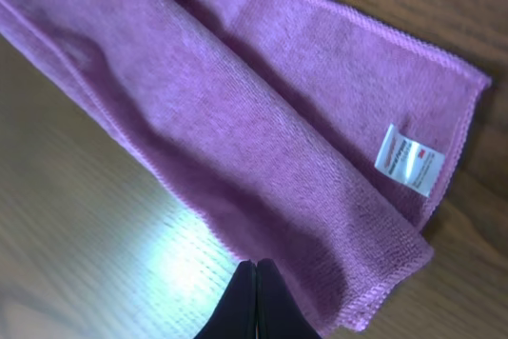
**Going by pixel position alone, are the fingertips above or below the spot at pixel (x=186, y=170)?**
The fingertips appear below the spot at pixel (x=186, y=170) in the photo.

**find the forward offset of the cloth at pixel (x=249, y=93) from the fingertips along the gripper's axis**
8.4 cm along the approach axis.

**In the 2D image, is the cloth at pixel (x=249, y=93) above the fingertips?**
Yes.

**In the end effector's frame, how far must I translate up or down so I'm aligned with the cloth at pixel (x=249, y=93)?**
You'd move 4.2 cm up.

